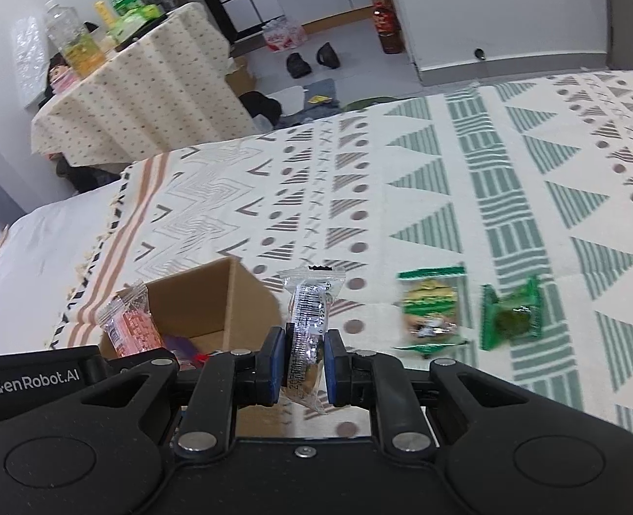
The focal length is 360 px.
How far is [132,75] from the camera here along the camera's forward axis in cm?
67.8

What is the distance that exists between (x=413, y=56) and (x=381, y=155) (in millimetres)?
1288

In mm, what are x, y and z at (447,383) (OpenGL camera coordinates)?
(31, -30, -80)

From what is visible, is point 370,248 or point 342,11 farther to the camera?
point 342,11

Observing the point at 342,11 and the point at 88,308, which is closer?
the point at 88,308

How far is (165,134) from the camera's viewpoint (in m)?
0.804

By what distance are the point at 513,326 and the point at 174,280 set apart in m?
0.299

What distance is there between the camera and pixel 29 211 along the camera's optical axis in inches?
55.11

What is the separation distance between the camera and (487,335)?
0.897 feet

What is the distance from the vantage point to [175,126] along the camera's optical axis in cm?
80.4

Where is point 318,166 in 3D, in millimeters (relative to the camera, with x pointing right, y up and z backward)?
(3, 133, -523)

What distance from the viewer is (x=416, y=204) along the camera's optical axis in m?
0.406

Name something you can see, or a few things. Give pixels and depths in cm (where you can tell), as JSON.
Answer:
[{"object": "blanket", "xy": [380, 293], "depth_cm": 34.5}, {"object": "clear packet", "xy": [310, 318]}]

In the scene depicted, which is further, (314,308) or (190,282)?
(190,282)

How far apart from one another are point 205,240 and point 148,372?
1.466 feet

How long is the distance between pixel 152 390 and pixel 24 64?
191.7 centimetres

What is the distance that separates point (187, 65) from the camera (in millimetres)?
762

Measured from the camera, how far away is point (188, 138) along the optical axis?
0.825 metres
